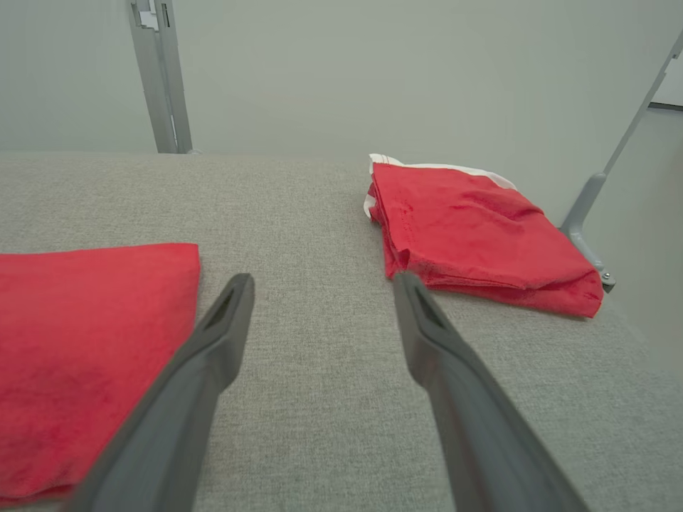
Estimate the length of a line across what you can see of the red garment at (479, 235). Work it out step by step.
Actual size ≈ 17.2 cm
Edge pixels: (371, 214), (583, 256)
Apparent size = sqrt((583 - 371)^2 + (256 - 214)^2) = 216 px
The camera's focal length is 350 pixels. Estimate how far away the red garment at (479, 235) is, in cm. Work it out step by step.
Distance from the camera = focal length * actual size / apparent size = 350 * 17.2 / 216 = 27.9 cm
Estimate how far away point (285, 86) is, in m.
0.618
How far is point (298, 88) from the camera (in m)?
0.621
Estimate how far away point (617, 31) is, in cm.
57.4
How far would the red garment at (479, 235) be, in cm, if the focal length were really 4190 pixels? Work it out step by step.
Distance from the camera = focal length * actual size / apparent size = 4190 * 17.2 / 216 = 333.6 cm
